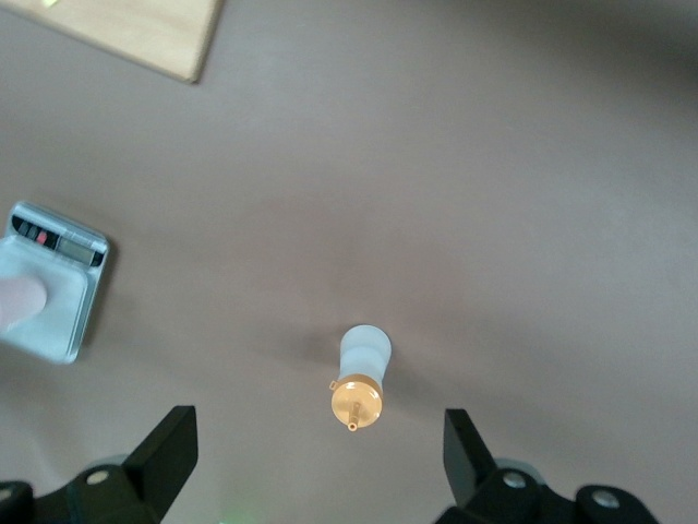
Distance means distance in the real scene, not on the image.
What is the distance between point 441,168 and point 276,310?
0.294m

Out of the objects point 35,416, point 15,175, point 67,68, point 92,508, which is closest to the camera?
point 92,508

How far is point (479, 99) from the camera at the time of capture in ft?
1.694

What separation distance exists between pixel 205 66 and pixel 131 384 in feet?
1.560

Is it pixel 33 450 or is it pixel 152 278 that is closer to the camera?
pixel 152 278

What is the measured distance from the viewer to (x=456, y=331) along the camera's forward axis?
1.888 feet

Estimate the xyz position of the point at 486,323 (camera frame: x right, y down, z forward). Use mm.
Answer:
(183, 81, 569)

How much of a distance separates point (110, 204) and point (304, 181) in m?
0.280

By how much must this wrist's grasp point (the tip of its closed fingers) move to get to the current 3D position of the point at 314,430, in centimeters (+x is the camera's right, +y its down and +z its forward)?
(-4.4, 18.8, 46.2)

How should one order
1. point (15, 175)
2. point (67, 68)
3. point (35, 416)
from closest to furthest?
1. point (67, 68)
2. point (15, 175)
3. point (35, 416)

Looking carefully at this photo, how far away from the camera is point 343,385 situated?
1.452 ft

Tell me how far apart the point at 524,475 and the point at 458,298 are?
1.537ft

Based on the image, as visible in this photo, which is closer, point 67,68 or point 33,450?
point 67,68

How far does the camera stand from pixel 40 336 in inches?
23.66

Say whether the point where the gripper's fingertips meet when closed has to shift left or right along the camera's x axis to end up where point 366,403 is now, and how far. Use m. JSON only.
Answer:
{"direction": "right", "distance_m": 0.027}

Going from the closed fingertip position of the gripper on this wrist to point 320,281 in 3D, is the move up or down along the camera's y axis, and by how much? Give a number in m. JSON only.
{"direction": "up", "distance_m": 0.036}

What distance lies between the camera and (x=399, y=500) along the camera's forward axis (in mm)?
634

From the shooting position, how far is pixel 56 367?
2.128 ft

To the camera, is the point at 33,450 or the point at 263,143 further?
the point at 33,450

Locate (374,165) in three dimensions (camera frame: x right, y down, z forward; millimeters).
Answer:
(30, -126, 544)

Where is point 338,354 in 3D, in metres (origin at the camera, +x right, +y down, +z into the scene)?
(-0.018, 0.128, 0.598)

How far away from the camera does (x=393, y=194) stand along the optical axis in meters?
0.549

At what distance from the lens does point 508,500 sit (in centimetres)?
9.8

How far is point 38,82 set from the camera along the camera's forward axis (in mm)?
566

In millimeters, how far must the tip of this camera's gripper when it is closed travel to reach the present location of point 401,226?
414

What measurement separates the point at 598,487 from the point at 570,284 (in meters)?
0.499

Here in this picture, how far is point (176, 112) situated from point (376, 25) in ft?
0.925
